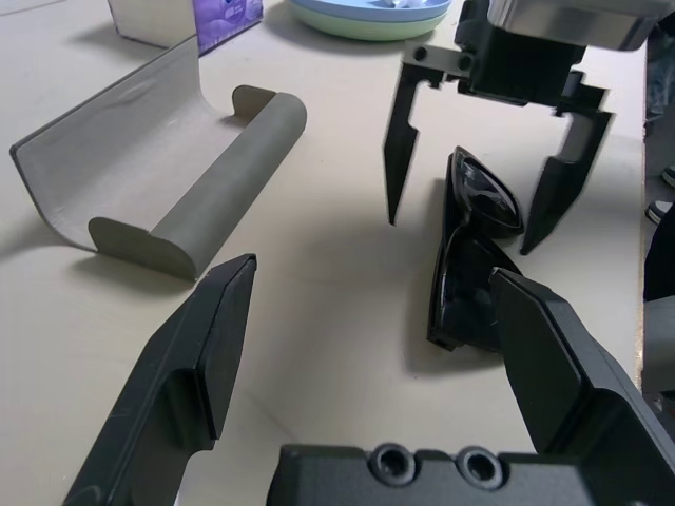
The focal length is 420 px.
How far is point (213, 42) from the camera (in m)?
0.394
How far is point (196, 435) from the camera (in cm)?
8.8
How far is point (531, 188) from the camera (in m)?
0.292
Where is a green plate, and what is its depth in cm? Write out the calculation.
Location: (364, 31)
Edges: (298, 18), (432, 30)
Apparent size = √((432 - 298)² + (30 - 18)²) = 135 px
Real size ≈ 14.8 cm
Distance from the camera = focal length · real size / apparent size = 420 · 14.8 / 135 = 46.0 cm
